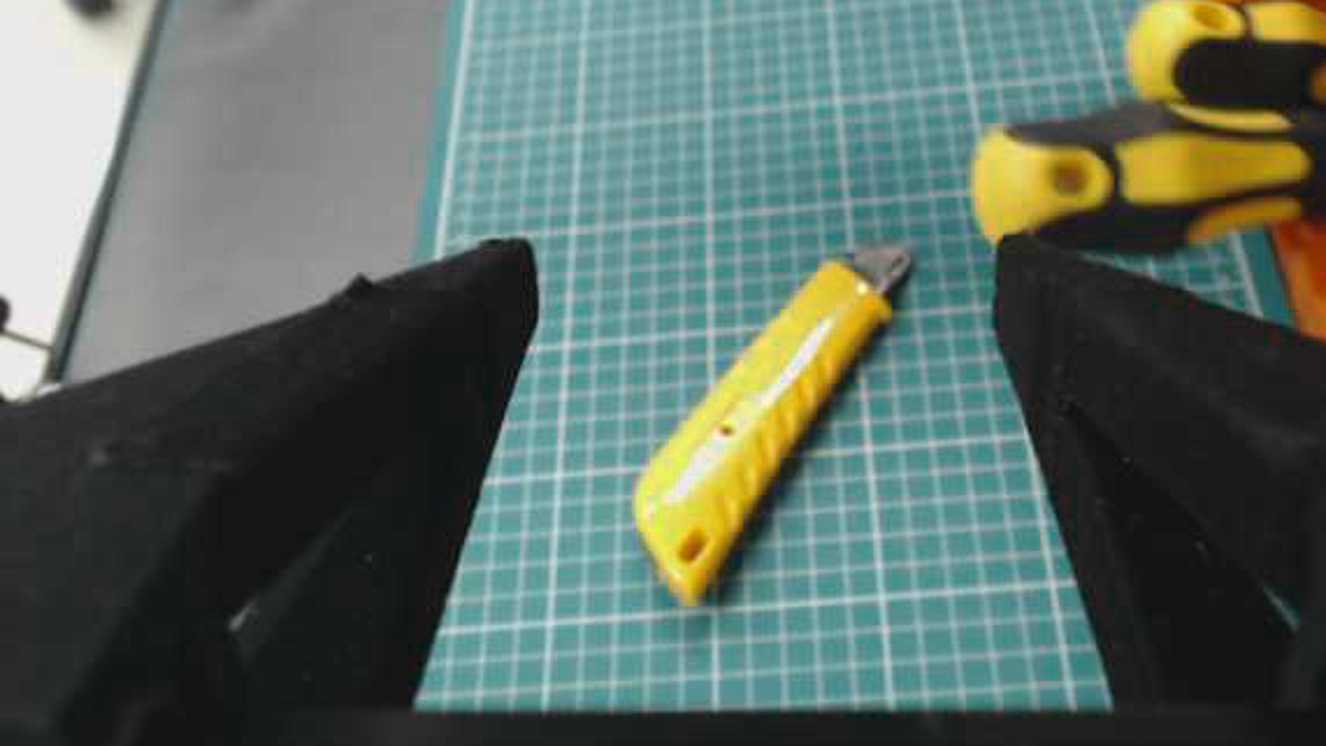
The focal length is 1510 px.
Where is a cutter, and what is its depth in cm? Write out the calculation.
Location: (767, 428)
Edge pixels: (722, 378), (806, 434)
Size in the image = √((806 - 722)² + (434 - 378)²) = 101 px
True size ≈ 3.1 cm
Distance from the camera = focal length × true size / size in the image = 1510 × 3.1 / 101 = 46.3 cm
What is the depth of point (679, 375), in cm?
48.4
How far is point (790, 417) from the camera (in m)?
0.454
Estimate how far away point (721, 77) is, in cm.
56.4
